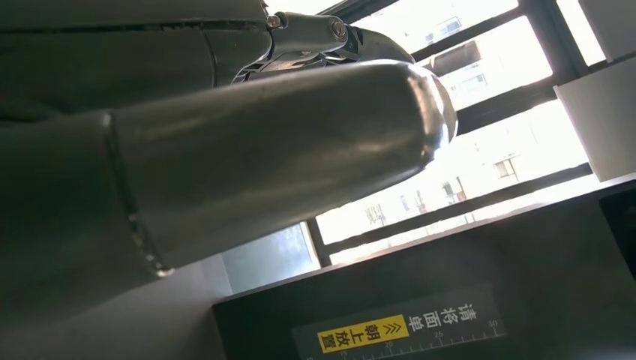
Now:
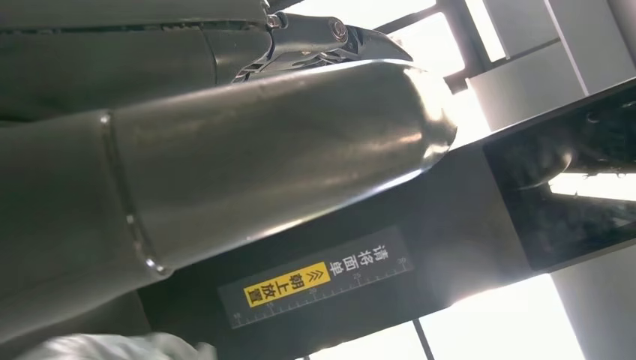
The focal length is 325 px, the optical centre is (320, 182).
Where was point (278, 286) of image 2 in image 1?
[353, 335]
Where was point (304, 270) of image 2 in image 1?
[380, 321]
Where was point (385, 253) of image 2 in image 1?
[472, 313]
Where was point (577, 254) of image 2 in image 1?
out of view
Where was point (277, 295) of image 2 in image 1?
[351, 344]
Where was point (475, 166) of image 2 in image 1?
[588, 222]
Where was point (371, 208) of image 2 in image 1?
[457, 262]
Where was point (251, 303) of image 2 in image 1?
[324, 349]
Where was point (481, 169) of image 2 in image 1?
[595, 225]
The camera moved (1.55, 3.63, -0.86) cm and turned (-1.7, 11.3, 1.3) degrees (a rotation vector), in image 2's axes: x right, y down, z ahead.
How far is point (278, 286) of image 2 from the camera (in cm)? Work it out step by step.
In image 1: (353, 335)
Lens distortion: small
With the camera's turn undone = (353, 335) rotated by (1.7, -11.3, -1.3) degrees = (292, 323)
Shift in y = 323 − 286 = 37 px
Pixels from centre = 323 − 182 = 141 px
Depth = (focal length × move down − pixels from centre × move ahead) / shift = (325 × 3.63 − 141 × (-0.86)) / 37 = (1179.75 − (-121.26)) / 37 = 1301.01 / 37 = 35.2 cm
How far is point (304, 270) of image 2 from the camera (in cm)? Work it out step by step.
In image 1: (380, 321)
Lens distortion: small
With the camera's turn undone = (380, 321) rotated by (1.7, -11.3, -1.3) degrees = (318, 307)
Shift in y = 307 − 270 = 37 px
Pixels from centre = 307 − 182 = 125 px
Depth = (focal length × move down − pixels from centre × move ahead) / shift = (325 × 3.63 − 125 × (-0.86)) / 37 = (1179.75 − (-107.5)) / 37 = 1287.25 / 37 = 34.8 cm
